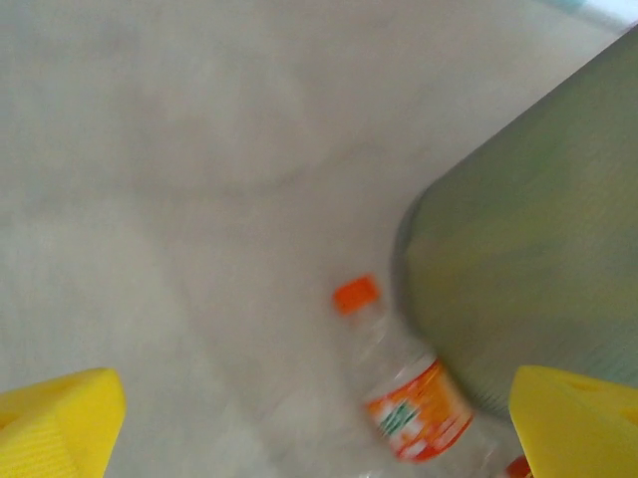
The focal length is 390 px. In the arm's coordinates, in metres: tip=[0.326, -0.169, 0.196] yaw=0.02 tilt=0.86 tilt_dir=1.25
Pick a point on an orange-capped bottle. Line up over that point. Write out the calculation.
Orange-capped bottle: at (414, 398)
Going straight down, the gripper lands at: (217, 382)
Offset right in the picture ≈ 0.107 m
Offset up in the picture ≈ -0.010 m
Picture right, in the arm's axes = (cos(yaw), sin(yaw)) = (cos(0.02), sin(0.02)) = (1.000, 0.020)
Picture up, in the arm's axes = (-sin(yaw), cos(yaw)) = (-0.020, 1.000)
Move = offset right × picture right + offset up × picture up = 0.107 × (1.000, 0.020) + (-0.010) × (-0.020, 1.000) = (0.107, -0.008) m
New position = tip + move = (0.326, -0.169) + (0.107, -0.008) = (0.433, -0.177) m
Distance to move = √(0.107² + (-0.008)²) = 0.107 m
Lined up before moving (within 0.02 m)? 0.107 ≥ 0.02, so no
